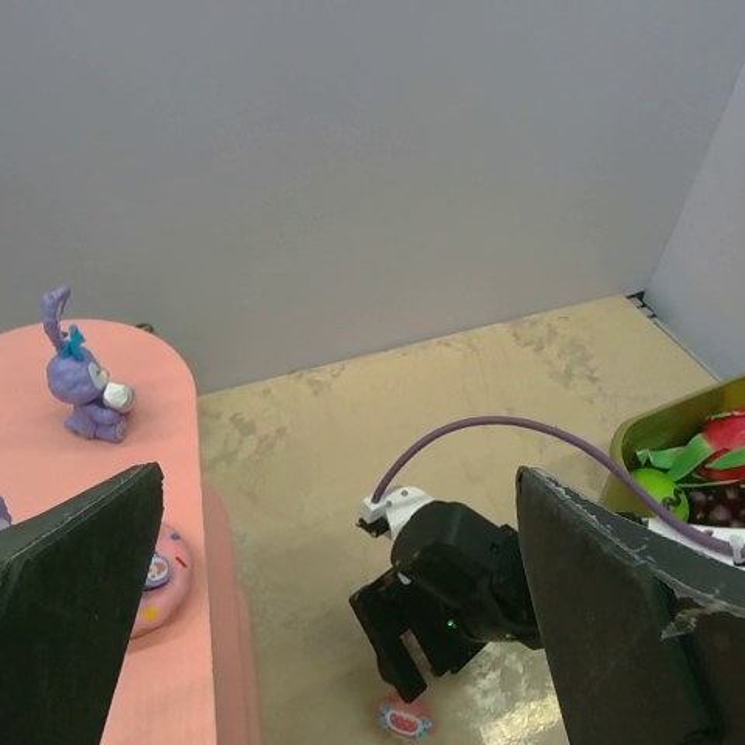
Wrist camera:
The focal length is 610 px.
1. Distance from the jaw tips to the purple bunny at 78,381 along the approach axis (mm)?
139
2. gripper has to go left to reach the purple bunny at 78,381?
Yes
